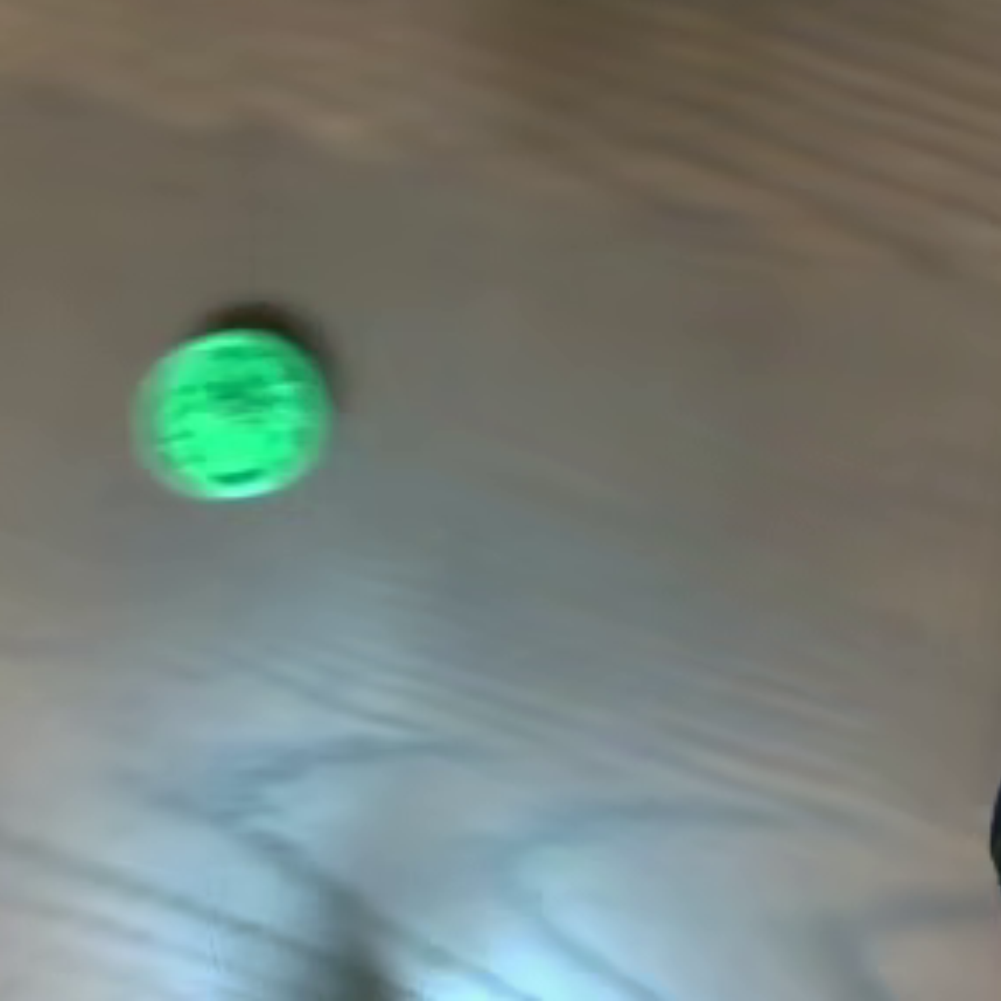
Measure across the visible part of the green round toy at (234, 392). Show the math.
Physical size ≈ 5.2 cm
Opposite edges: (234, 330), (234, 498)
Apparent size = 498 - 330 = 168 px
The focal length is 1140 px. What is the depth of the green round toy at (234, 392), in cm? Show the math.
Distance = focal length · physical size / apparent size = 1140 · 5.2 / 168 = 35.3 cm
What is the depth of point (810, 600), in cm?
36.8
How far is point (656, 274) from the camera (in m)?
0.37
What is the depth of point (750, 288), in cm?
37.0
